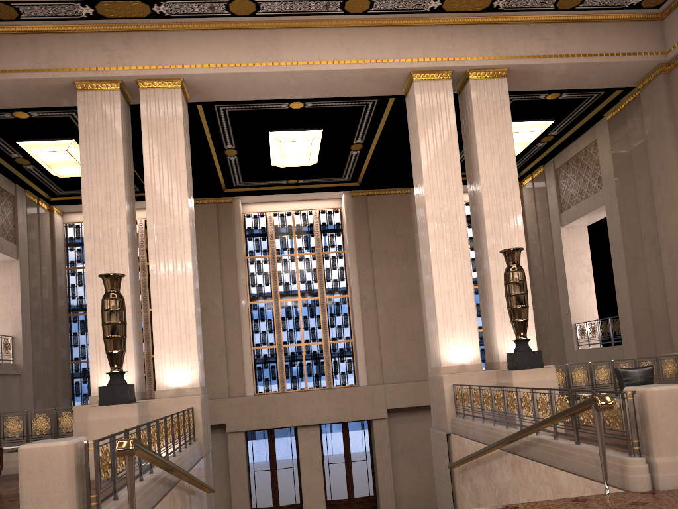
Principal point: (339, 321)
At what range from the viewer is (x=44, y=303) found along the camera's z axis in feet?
50.2

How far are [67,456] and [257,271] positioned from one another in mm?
13191

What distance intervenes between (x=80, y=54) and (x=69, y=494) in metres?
8.24

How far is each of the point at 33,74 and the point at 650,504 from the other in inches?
414

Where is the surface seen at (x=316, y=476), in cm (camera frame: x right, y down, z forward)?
(-63, 425, 1603)

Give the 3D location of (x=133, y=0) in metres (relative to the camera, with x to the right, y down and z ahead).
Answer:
(-3.25, -5.06, 9.21)

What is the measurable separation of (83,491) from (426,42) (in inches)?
364

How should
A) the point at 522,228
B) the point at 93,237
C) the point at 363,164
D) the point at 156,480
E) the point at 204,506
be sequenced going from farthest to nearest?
the point at 363,164, the point at 522,228, the point at 93,237, the point at 204,506, the point at 156,480

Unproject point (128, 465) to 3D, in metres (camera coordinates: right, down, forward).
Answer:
(-1.55, 1.06, 4.29)

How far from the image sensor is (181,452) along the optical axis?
7801 millimetres

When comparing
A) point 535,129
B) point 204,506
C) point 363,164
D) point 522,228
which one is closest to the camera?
point 204,506

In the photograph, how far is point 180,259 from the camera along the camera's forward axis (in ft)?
31.8

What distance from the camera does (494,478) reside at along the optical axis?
7642 millimetres

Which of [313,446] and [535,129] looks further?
[313,446]

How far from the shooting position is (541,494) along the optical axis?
20.5 feet

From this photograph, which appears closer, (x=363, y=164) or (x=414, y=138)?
(x=414, y=138)

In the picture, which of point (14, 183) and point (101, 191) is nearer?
point (101, 191)

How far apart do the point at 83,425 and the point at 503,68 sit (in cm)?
940

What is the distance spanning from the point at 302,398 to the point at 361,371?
1888 mm

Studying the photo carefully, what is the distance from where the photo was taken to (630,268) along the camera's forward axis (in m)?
12.6

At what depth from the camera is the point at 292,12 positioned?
9853 mm

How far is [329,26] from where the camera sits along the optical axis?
10161 mm

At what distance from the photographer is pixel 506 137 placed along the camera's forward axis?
34.4 ft
